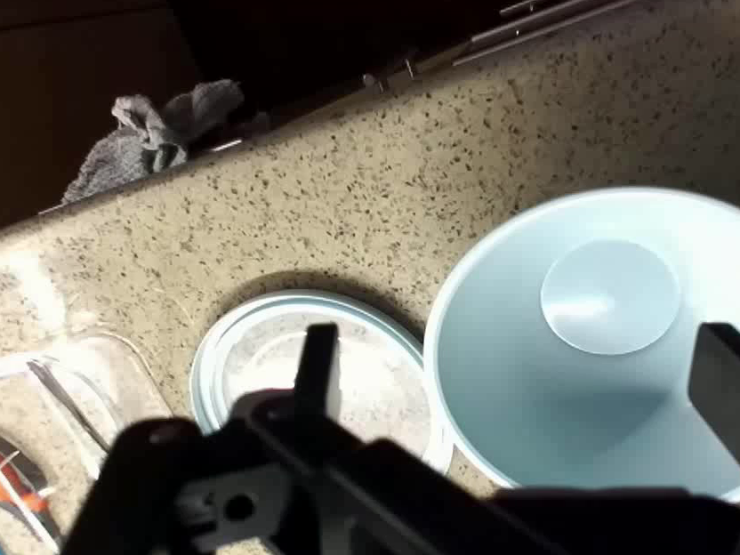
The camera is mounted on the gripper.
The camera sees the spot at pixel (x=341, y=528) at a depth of 9 cm.
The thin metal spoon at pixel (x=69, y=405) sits 52 cm from the camera.
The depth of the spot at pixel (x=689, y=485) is 33 cm.
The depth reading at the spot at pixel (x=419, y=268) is 39 cm.
